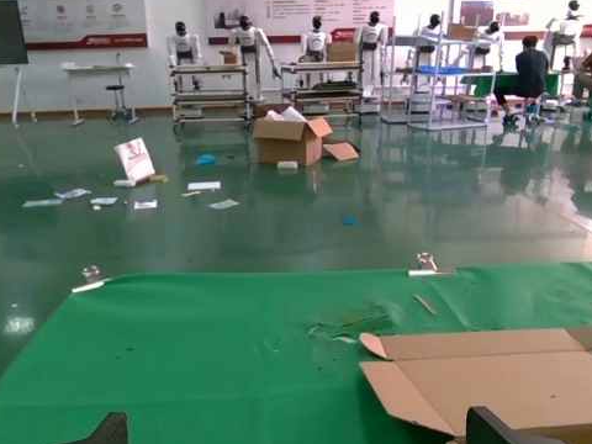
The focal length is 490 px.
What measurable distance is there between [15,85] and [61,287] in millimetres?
4648

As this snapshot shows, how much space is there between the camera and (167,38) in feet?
18.48

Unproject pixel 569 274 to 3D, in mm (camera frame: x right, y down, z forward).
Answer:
(462, 89, 828)

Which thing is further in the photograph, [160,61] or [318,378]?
[160,61]

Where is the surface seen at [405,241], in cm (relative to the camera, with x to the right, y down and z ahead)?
(61.3, 10.7, 275.0)

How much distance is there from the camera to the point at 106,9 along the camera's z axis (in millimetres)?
5470

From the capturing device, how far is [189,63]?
17.860 feet

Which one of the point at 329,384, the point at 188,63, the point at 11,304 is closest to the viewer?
the point at 329,384

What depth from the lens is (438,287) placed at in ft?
2.59

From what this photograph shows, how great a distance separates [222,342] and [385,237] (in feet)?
7.46

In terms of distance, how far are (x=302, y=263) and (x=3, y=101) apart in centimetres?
520.4

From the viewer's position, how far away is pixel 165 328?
26.19 inches

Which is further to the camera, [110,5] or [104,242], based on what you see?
[110,5]

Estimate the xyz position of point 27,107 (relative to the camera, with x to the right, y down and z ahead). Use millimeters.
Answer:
(-3353, -1427, 5896)

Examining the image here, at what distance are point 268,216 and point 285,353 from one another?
2.56 metres

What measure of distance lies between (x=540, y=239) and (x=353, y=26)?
160.03 inches

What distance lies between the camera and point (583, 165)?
4.20m

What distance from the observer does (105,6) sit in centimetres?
545.4

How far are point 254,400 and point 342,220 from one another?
101.50 inches

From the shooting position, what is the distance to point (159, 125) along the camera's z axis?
571.2 centimetres

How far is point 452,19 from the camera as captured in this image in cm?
596.4

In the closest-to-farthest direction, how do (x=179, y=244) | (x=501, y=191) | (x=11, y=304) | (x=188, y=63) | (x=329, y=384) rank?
(x=329, y=384) → (x=11, y=304) → (x=179, y=244) → (x=501, y=191) → (x=188, y=63)

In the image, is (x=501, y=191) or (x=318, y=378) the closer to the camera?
(x=318, y=378)
